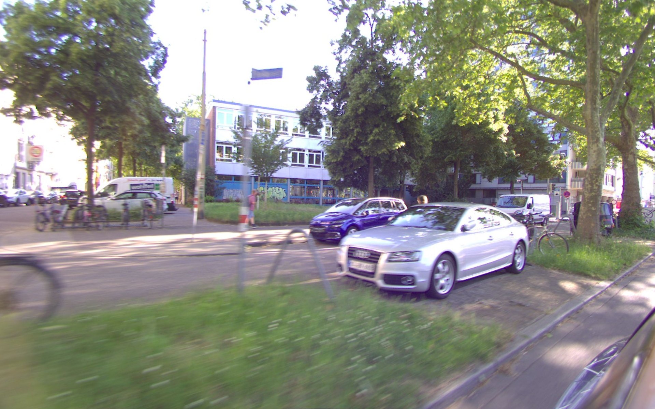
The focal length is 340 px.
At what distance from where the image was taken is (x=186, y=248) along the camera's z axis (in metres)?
9.10

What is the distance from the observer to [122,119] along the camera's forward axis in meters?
15.8

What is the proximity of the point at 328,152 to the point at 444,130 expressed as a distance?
13.1 m

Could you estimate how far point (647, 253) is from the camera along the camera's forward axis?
962cm

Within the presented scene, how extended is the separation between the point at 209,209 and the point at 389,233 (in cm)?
1591

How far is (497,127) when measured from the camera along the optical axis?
24.9 m

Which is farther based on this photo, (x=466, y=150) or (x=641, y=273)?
(x=466, y=150)

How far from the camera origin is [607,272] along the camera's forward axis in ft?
22.7

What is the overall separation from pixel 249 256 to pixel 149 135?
13.2 metres

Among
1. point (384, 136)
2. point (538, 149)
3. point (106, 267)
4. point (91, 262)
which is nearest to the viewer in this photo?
point (106, 267)

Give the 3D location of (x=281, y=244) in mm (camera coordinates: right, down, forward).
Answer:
(-1426, 1455, 11756)

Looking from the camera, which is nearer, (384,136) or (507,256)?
(507,256)

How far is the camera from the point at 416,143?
74.4ft

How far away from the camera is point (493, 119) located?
31.3 m

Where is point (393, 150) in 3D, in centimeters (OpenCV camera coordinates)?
(446, -307, 2143)

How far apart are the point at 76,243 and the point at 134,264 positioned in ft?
12.5

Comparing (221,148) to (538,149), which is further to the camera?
(221,148)

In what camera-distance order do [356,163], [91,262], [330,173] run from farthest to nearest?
[330,173] → [356,163] → [91,262]

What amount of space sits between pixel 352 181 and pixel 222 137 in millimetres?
19874

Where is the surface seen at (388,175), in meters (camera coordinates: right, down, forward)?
(5.14, -1.90, 26.54)

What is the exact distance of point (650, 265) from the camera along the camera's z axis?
837cm

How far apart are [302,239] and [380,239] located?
7639mm

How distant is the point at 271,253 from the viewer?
892 cm
